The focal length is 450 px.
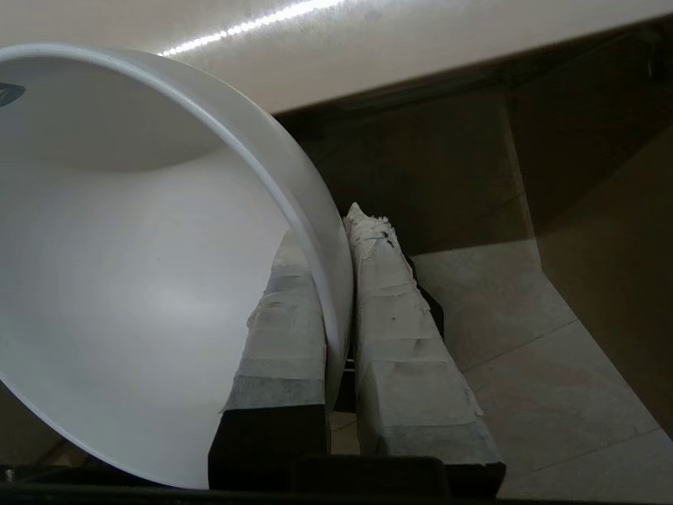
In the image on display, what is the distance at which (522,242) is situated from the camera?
107.0 cm

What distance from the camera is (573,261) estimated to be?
729 mm

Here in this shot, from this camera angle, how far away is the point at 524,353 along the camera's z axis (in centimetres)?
114.1

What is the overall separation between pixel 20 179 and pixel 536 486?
142.1 centimetres

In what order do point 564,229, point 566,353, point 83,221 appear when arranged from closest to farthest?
point 83,221 → point 564,229 → point 566,353

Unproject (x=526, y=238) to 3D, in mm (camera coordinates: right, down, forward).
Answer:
(432, -31, 1065)

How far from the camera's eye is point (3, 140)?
143 millimetres

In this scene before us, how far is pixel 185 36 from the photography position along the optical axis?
202 mm

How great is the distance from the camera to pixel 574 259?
71.5cm

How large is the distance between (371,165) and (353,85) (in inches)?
35.82

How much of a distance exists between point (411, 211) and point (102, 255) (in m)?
0.962

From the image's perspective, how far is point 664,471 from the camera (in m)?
1.153

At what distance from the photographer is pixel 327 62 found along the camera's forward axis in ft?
0.638

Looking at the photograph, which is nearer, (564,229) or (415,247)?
(564,229)

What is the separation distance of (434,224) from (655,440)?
29.29 inches

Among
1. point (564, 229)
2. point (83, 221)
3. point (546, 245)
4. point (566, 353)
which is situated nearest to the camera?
point (83, 221)

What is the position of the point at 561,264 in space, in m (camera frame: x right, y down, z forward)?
(0.394, 0.020, 0.821)

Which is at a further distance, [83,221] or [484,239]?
[484,239]

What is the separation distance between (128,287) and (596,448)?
1324mm

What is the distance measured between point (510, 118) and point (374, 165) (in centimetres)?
30.5

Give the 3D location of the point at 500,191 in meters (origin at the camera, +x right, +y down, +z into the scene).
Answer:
(0.369, -0.137, 1.047)

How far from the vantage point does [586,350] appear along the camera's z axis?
1.109 m

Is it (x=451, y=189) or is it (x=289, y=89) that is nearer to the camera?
(x=289, y=89)
